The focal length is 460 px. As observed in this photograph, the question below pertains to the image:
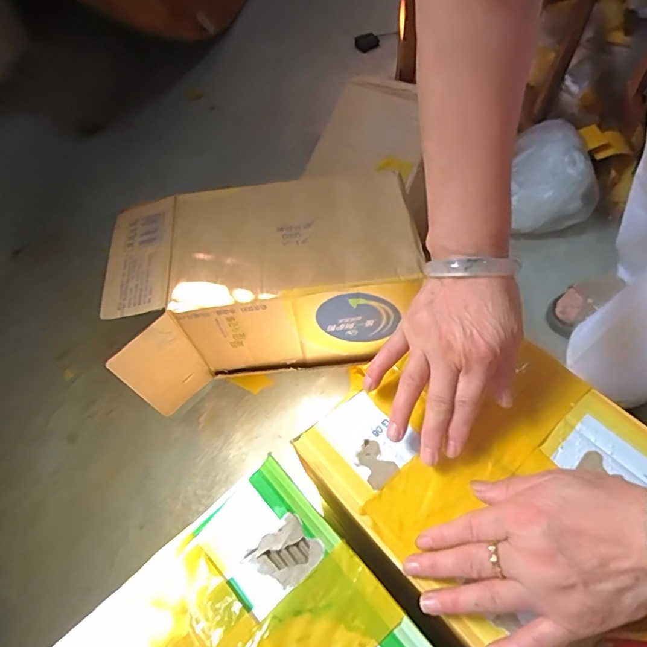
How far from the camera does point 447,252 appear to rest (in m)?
0.342

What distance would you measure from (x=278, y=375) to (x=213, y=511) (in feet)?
1.378

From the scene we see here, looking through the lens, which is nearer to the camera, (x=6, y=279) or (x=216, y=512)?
(x=216, y=512)

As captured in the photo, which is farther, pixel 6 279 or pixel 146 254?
pixel 6 279

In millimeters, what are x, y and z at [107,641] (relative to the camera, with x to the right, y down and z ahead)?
(-144, 212, 305)

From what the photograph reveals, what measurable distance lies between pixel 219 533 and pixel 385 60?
125.5 centimetres

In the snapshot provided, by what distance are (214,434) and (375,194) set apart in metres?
0.444

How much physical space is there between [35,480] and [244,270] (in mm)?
478

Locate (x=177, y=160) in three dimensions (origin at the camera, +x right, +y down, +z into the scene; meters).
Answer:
(-0.369, -0.412, 1.158)

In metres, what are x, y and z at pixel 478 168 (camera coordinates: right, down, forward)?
(0.106, -0.106, 0.315)

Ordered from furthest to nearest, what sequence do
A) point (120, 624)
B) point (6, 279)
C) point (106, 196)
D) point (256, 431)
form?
point (106, 196), point (6, 279), point (256, 431), point (120, 624)

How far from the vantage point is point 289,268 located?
59.4 cm

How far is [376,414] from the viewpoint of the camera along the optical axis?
14.71 inches

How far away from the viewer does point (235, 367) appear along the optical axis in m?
0.719

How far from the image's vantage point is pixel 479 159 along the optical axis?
0.313 m

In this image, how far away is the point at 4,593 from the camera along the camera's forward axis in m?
0.625

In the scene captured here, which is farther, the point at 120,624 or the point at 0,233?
the point at 0,233

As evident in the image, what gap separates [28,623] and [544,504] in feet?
2.242

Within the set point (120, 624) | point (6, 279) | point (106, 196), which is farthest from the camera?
point (106, 196)

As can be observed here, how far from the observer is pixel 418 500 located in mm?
339

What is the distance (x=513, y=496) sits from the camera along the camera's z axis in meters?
0.292

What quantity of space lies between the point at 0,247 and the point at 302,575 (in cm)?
90.8

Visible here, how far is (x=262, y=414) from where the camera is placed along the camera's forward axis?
73.4cm
